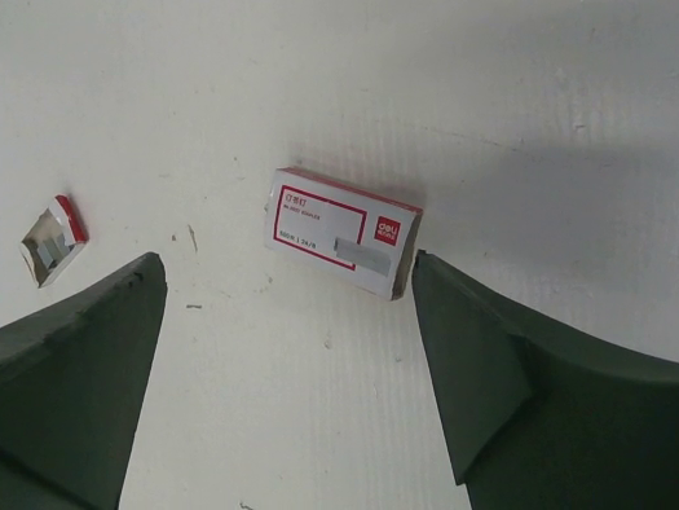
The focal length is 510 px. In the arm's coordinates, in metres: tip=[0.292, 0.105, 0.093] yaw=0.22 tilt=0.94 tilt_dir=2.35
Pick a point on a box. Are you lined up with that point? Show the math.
Box: pixel (353, 232)
Going straight down, the gripper lands at: (386, 230)
Offset right in the picture ≈ -0.015 m
Offset up in the picture ≈ -0.002 m
Picture right, in the arm's axes = (cos(yaw), sin(yaw)) = (cos(0.22), sin(0.22)) = (0.976, 0.218)
Picture up, in the arm's axes = (-sin(yaw), cos(yaw)) = (-0.218, 0.976)
Move = offset right × picture right + offset up × picture up = -0.015 × (0.976, 0.218) + (-0.002) × (-0.218, 0.976) = (-0.014, -0.005) m
Target = tip + move = (0.292, 0.105) + (-0.014, -0.005) = (0.278, 0.100) m
Length of the move = √((-0.014)² + (-0.005)²) = 0.015 m
Lined up (within 0.02 m)? 0.015 < 0.02, so yes
